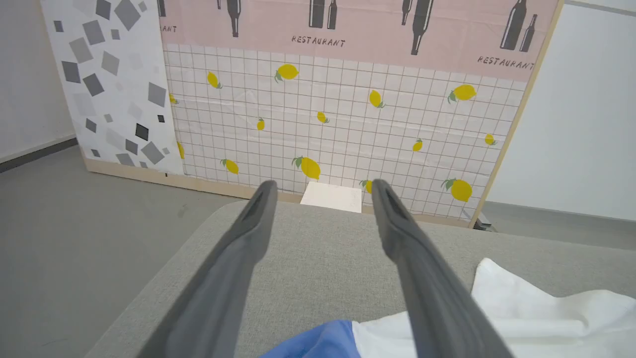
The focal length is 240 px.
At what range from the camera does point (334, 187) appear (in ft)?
3.283

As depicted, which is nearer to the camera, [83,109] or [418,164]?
[418,164]

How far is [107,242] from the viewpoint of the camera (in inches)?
32.83

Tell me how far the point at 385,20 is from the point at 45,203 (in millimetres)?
1507

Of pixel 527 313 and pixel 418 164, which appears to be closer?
pixel 527 313

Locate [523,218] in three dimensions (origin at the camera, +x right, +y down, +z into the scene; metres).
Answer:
(0.985, 0.230, 1.111)

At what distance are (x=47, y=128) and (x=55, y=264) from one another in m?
1.010

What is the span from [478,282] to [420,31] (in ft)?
2.344

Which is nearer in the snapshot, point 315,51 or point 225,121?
point 315,51

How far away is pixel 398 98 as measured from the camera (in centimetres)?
82.4

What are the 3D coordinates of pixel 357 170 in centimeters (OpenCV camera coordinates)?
(16.5, 0.2, 96.0)

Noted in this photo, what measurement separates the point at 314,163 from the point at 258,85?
0.357m

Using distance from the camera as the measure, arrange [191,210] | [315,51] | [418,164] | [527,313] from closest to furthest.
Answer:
[527,313] → [315,51] → [418,164] → [191,210]

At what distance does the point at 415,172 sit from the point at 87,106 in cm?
140.6

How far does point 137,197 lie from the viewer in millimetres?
1067

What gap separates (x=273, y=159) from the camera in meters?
1.000

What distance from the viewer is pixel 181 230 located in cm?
91.3

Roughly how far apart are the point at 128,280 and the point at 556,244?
1074mm

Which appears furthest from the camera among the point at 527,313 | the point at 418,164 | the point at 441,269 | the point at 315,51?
the point at 418,164

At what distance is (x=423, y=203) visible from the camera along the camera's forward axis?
0.973m

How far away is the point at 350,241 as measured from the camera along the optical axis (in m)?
0.391

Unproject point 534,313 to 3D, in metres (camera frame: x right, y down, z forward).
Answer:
(0.271, 0.179, 0.283)

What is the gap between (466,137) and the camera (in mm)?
839
